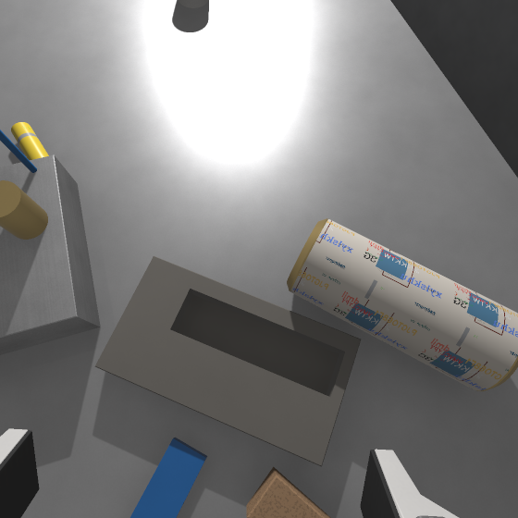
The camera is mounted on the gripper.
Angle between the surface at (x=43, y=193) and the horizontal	0°
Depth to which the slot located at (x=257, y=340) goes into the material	1.7 cm
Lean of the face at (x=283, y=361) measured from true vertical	90°
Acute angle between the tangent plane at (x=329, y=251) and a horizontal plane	5°
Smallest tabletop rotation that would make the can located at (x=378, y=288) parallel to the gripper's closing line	26°
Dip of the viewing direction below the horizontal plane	71°
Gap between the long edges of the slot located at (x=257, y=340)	2.9 cm
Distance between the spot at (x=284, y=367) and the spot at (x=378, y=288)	8.1 cm
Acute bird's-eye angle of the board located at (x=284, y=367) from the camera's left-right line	22°
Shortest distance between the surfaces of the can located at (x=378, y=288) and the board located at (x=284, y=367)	0.5 cm
